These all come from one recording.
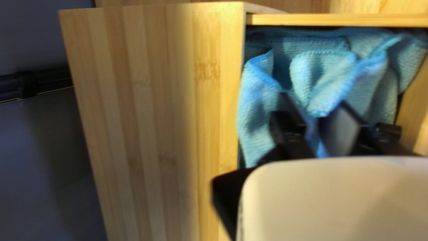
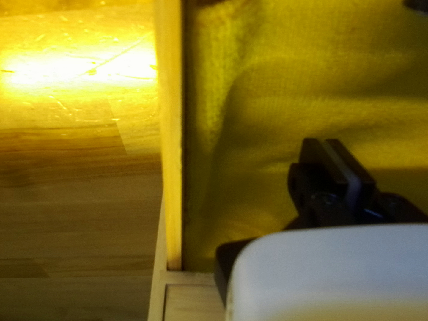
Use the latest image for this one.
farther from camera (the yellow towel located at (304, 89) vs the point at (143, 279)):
the point at (143, 279)
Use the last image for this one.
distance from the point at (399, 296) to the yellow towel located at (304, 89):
9.9 centimetres
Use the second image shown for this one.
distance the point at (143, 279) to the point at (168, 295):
22.4 centimetres
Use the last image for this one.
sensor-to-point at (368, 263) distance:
7.1 centimetres
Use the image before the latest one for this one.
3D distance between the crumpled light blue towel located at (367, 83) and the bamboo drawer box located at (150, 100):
16.4 centimetres
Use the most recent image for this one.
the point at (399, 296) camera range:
6.4 centimetres
